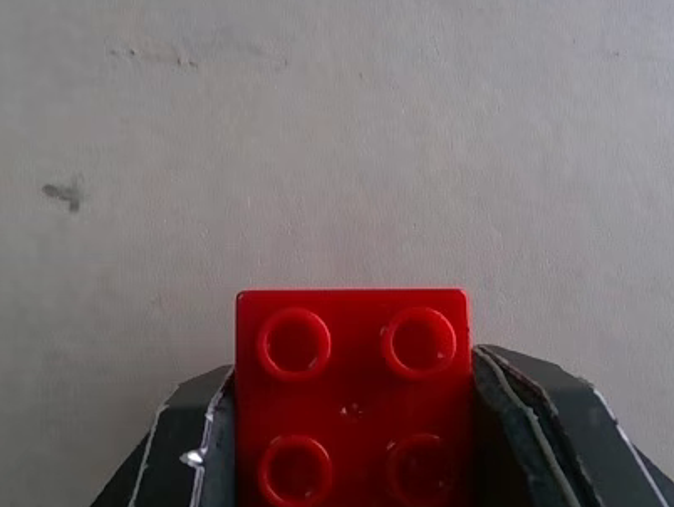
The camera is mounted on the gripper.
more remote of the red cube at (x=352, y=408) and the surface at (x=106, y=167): The surface at (x=106, y=167).
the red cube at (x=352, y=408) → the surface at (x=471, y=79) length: 9.8 cm.
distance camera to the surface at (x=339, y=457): 8.2 cm.
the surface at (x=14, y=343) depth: 12.3 cm.
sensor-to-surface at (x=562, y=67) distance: 16.1 cm.
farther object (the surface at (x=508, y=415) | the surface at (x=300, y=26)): The surface at (x=300, y=26).
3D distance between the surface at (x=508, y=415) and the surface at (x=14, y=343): 9.5 cm.
